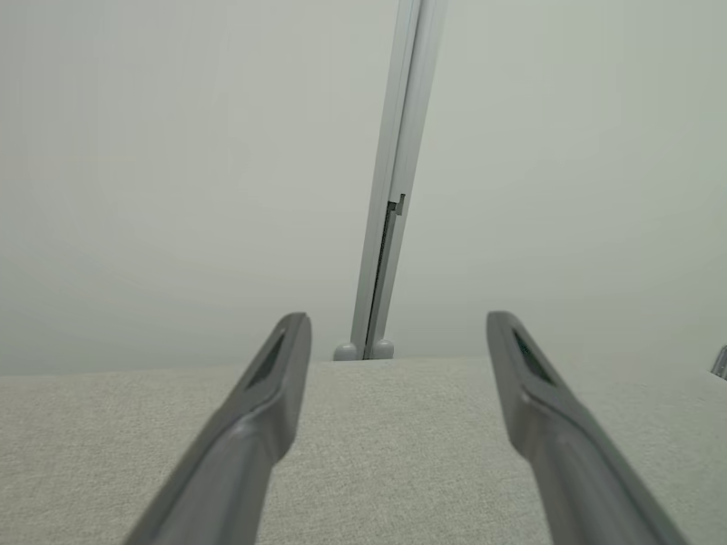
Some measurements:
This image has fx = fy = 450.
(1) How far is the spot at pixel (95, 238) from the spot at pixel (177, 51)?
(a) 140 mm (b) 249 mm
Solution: (b)
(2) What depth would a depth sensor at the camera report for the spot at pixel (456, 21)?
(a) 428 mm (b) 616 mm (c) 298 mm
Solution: (b)
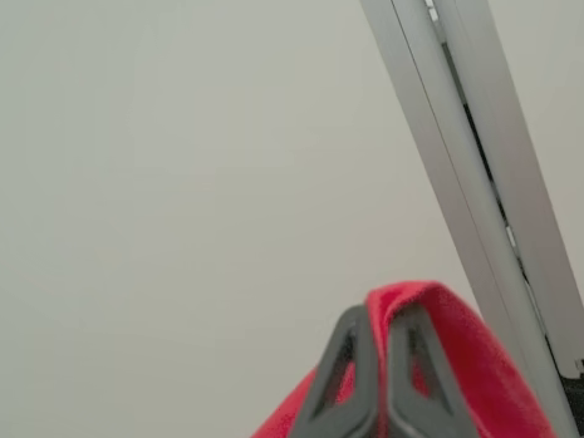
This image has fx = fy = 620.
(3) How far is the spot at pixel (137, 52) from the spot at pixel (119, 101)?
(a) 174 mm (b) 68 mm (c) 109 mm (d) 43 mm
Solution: (d)
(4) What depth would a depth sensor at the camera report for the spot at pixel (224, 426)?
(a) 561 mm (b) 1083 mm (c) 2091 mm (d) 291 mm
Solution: (a)
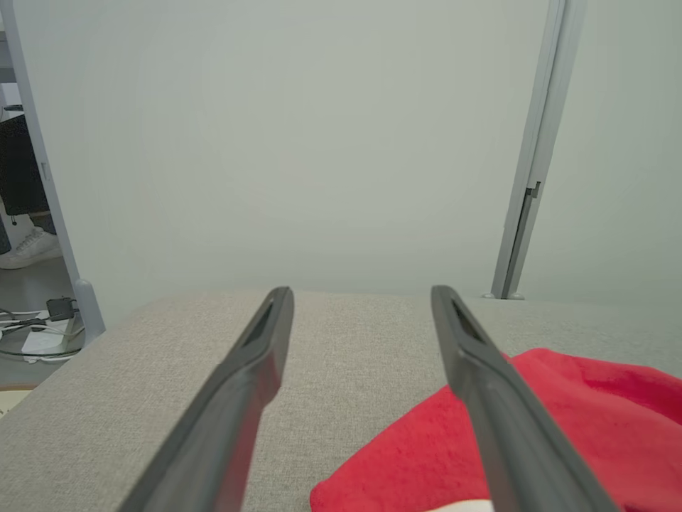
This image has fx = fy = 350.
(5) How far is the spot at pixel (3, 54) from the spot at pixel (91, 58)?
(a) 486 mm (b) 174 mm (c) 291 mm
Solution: (b)
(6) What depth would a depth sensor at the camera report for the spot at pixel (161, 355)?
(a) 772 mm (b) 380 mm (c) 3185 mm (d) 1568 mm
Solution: (b)
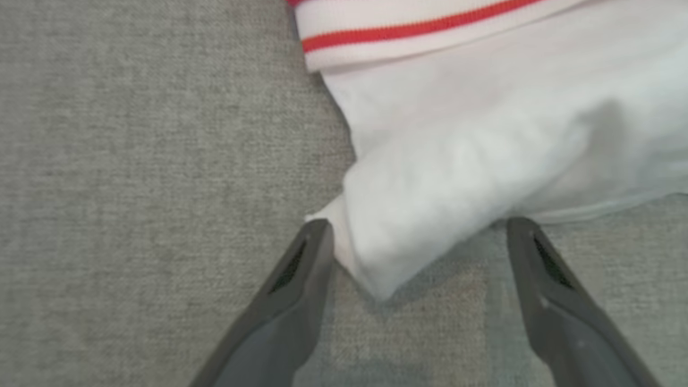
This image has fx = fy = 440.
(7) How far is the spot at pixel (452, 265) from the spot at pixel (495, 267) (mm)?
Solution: 11 mm
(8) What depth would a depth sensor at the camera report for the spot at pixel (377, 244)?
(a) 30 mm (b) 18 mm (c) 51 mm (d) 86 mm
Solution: (d)
